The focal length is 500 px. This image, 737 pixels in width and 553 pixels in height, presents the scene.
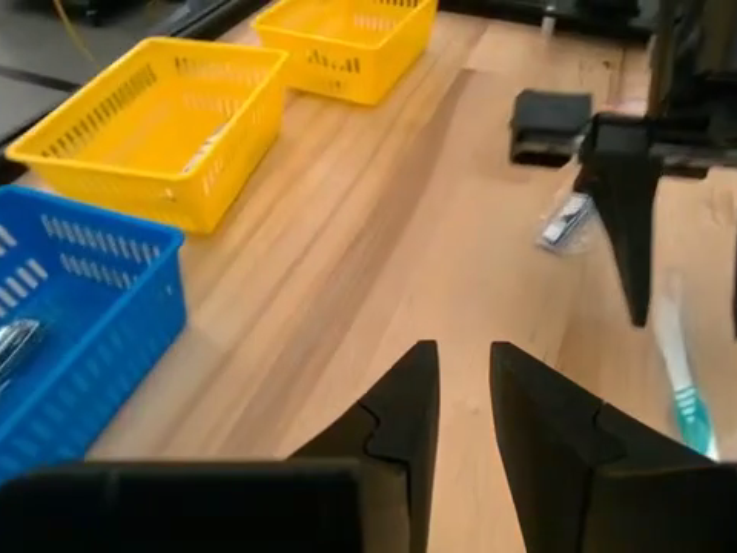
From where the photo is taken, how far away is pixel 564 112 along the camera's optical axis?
0.674 feet

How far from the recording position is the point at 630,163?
0.20 m

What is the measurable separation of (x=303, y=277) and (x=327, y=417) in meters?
0.09

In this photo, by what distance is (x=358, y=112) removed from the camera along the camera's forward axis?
41.0 centimetres

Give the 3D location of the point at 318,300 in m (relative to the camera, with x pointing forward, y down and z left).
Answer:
(0.284, 0.013, 0.027)

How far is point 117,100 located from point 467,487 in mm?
336

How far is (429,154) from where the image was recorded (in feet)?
1.21

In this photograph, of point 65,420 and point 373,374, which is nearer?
point 65,420

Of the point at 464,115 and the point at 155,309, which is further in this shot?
the point at 464,115

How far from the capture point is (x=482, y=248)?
0.994 feet

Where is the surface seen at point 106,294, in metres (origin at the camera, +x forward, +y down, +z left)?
(0.291, 0.010, 0.144)

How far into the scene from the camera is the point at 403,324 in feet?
0.88

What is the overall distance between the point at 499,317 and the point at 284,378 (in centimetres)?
11.8

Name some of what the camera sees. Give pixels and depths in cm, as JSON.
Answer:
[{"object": "toothbrush", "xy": [687, 390], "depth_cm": 22.1}]

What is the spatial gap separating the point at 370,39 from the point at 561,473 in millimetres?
510

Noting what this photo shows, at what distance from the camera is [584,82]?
431mm

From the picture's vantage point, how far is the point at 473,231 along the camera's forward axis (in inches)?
12.31

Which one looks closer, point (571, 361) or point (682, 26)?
point (682, 26)
